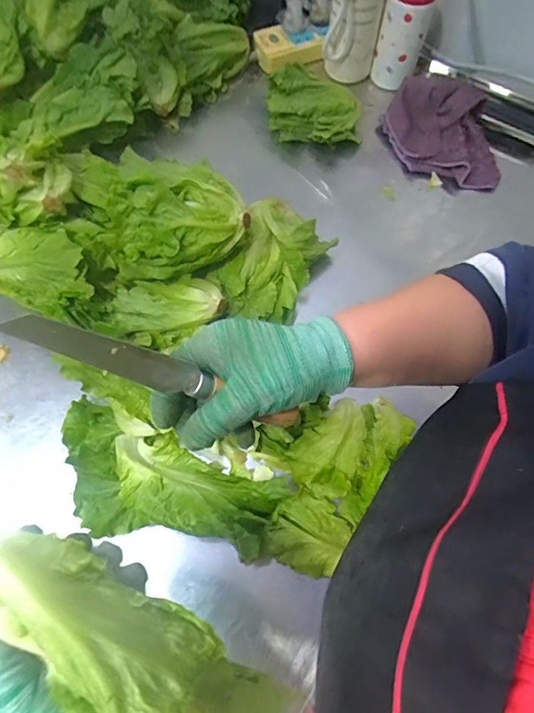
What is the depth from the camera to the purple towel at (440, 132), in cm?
65.4
